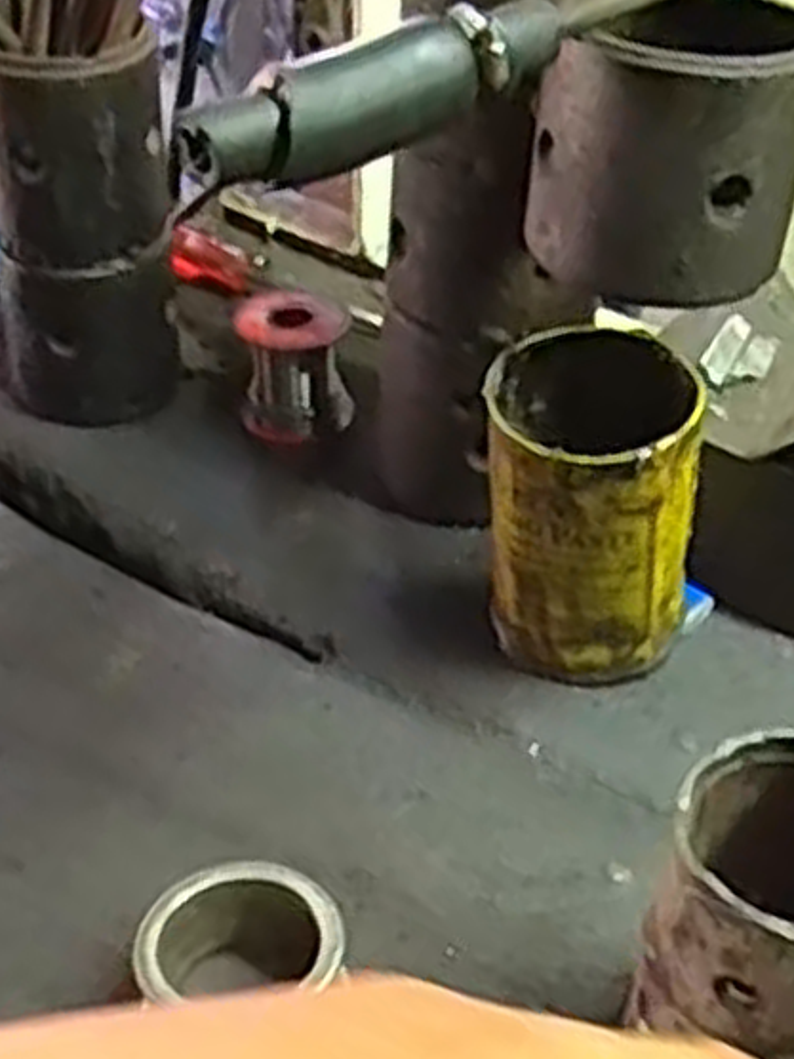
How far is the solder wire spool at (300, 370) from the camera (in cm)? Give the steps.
Endpoints: (292, 291), (292, 449)
True size ≈ 7.4 cm
Size in the image = 449 - 291 = 158 px
Focal length ≈ 1410 px
Depth = focal length × true size / size in the image = 1410 × 7.4 / 158 = 66.0 cm
